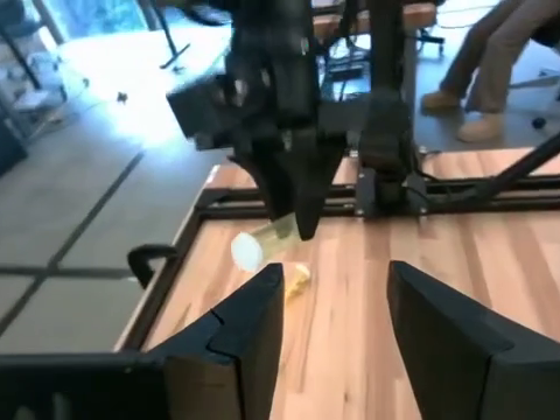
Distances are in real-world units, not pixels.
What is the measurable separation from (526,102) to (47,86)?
13.898 feet

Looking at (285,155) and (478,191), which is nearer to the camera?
(285,155)

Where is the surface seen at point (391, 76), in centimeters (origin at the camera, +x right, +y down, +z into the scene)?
(15.2, -18.2, 50.7)

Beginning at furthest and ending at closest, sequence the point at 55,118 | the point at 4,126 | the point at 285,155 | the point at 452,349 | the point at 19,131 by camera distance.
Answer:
the point at 55,118 > the point at 19,131 > the point at 4,126 > the point at 285,155 > the point at 452,349

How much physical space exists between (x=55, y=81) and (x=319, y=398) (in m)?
4.507

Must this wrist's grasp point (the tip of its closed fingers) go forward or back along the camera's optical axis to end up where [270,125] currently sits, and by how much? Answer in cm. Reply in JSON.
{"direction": "forward", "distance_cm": 15.2}

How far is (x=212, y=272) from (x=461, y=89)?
2.360 m

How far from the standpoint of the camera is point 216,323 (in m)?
0.069

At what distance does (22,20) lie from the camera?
376.1 cm

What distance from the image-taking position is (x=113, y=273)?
1.921m

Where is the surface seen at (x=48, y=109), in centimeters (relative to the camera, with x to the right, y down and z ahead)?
(-221.6, -96.9, 372.7)

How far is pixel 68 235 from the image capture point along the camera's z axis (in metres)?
2.257

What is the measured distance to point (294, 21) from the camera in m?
0.241

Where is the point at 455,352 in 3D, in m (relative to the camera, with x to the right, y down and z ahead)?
(0.032, 0.026, 0.066)

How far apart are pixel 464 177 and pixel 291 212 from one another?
21.08 inches

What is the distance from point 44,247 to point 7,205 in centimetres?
72.1

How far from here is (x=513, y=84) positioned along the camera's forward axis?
2.477 metres

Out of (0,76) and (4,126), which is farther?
(0,76)

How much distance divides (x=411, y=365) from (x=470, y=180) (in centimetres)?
66.6

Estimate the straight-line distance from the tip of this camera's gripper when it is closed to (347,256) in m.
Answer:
0.516

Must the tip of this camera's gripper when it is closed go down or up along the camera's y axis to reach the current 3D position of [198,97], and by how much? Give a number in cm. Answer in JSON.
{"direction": "up", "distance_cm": 9.0}

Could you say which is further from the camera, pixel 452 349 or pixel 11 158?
pixel 11 158

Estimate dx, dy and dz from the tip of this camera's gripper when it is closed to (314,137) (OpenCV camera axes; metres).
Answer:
(0.007, -0.068, 0.141)

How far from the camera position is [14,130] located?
130.16 inches

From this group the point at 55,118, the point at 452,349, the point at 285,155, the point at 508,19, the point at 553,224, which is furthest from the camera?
the point at 55,118

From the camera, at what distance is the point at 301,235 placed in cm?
27.9

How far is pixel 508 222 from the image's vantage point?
0.596 m
